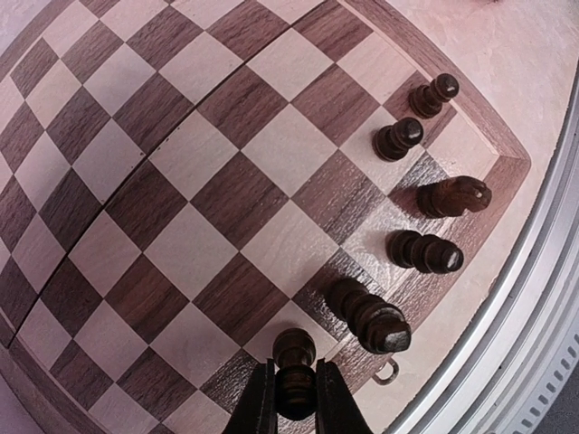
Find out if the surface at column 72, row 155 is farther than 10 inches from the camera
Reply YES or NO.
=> NO
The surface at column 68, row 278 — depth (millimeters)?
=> Somewhere near 125 millimeters.
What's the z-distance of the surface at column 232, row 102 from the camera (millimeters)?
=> That's 133 millimeters.
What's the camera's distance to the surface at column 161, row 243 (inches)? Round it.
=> Close to 5 inches.
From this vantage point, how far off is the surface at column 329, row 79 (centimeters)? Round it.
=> I'd say 14 centimeters.
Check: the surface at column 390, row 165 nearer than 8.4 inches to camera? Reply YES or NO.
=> YES
